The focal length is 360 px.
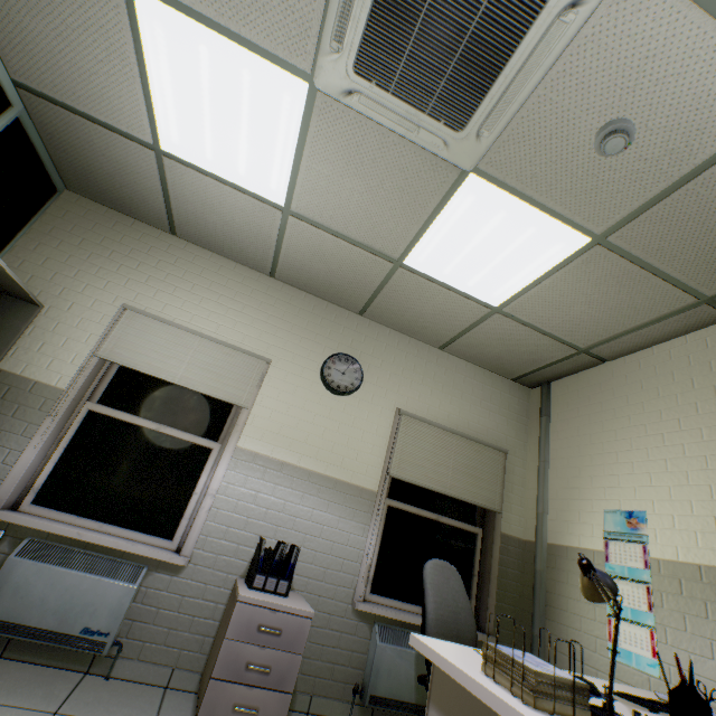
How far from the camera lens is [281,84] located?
2.02m

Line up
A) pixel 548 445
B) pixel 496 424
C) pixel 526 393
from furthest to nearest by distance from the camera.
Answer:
pixel 526 393 > pixel 496 424 > pixel 548 445

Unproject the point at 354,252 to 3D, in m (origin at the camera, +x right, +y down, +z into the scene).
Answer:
(-0.03, -0.90, 3.06)

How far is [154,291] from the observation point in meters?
3.28

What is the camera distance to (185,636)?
252cm

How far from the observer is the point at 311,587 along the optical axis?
288cm

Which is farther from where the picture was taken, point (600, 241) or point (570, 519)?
point (570, 519)

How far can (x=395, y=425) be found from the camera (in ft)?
11.8

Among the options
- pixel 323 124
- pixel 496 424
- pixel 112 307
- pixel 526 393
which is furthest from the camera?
pixel 526 393

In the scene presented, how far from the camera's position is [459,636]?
93.4 inches

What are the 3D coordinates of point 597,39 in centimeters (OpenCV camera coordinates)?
(103, -136, 153)

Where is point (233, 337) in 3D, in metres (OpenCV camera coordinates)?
(-1.18, -0.20, 3.38)

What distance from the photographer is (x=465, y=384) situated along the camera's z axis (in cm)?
408

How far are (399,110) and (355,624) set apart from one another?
362cm

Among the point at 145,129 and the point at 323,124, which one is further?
the point at 145,129

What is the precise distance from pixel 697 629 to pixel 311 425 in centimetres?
294

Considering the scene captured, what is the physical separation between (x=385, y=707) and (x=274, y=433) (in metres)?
2.21

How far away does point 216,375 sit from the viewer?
3.15 m

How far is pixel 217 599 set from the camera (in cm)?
265

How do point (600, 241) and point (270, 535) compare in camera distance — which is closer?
point (600, 241)

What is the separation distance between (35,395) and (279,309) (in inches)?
80.3

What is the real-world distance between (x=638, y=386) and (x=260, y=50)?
3709 mm

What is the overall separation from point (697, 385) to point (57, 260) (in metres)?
5.27
